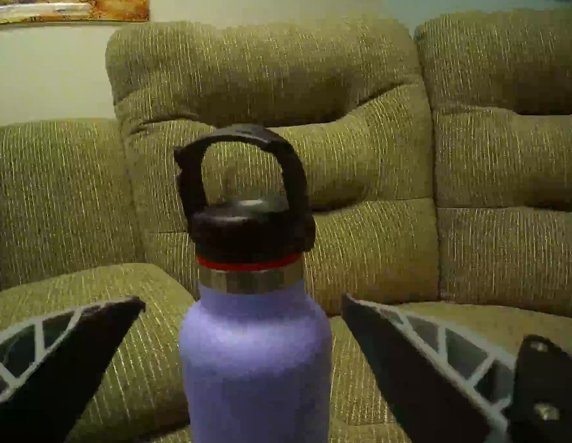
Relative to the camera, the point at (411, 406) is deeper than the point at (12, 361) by 22mm.
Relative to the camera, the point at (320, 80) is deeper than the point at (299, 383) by 547mm.
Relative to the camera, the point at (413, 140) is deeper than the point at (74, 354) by 611mm.
